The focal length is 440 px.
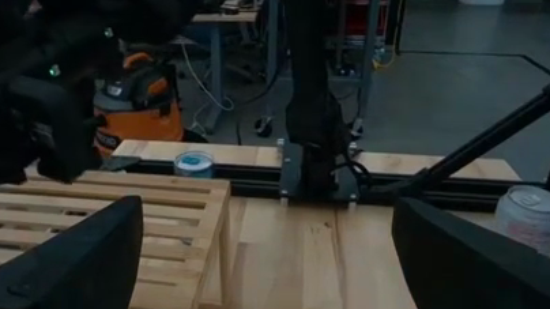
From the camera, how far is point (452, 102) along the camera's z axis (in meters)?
3.50

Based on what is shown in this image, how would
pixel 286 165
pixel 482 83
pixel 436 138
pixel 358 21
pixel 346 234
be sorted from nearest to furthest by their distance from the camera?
pixel 346 234
pixel 286 165
pixel 436 138
pixel 358 21
pixel 482 83

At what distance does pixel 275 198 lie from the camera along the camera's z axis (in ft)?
2.41

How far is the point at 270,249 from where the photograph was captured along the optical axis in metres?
0.62

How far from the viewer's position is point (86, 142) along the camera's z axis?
0.22 m

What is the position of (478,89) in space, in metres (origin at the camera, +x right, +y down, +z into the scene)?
(1.691, -0.548, 3.812)

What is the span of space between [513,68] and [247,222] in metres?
4.43

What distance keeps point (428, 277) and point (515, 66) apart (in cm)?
493.4

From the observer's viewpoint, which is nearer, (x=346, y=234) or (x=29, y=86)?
(x=29, y=86)

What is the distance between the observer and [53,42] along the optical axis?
0.26 m

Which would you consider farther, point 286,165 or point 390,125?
point 390,125

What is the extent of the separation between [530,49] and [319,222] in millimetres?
5004

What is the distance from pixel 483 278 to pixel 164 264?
0.954ft

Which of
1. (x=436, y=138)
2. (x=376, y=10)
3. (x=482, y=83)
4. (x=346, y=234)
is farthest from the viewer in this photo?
(x=482, y=83)

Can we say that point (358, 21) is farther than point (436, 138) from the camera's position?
Yes

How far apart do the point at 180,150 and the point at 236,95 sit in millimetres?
2569

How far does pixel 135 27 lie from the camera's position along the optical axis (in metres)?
0.33

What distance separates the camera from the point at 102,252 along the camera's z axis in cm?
7.6

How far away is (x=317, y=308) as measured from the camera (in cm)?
52.7

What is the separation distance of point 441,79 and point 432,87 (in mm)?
301

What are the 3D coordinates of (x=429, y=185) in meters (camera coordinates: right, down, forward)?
(0.239, 0.049, 0.710)

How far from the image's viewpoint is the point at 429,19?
587.3 centimetres

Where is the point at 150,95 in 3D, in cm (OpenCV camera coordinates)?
(-64.0, -30.0, 221.0)
